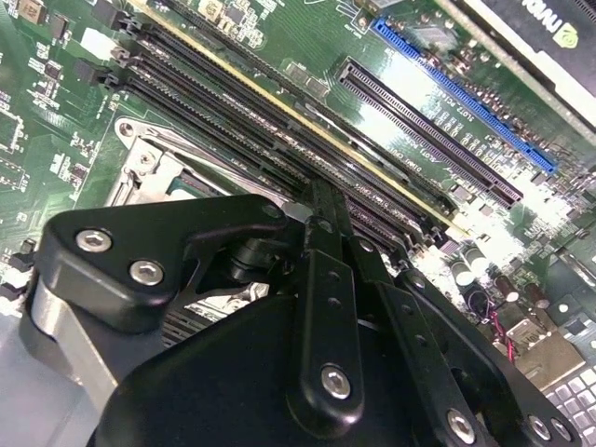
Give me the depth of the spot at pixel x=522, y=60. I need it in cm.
Estimated at 7.1 centimeters.
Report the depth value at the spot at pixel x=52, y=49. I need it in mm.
Its depth is about 138 millimeters.
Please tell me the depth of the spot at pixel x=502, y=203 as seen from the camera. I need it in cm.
Maybe 15.3 centimeters.
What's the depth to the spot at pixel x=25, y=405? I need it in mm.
It's about 167 millimeters away.
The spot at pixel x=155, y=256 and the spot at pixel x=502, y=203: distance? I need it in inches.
Just about 5.5 inches.
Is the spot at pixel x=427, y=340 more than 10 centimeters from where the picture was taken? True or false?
False
